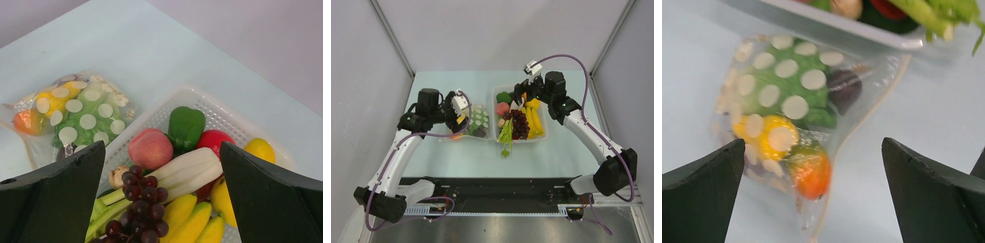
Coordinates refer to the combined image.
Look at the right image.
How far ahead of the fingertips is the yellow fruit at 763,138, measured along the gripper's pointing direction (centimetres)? Estimated 7.3 cm.
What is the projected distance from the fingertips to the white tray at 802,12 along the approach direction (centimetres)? Looks like 20.2 cm.
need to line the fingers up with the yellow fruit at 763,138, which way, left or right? My answer: left.
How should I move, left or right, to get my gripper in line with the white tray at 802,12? Confirmed: left.
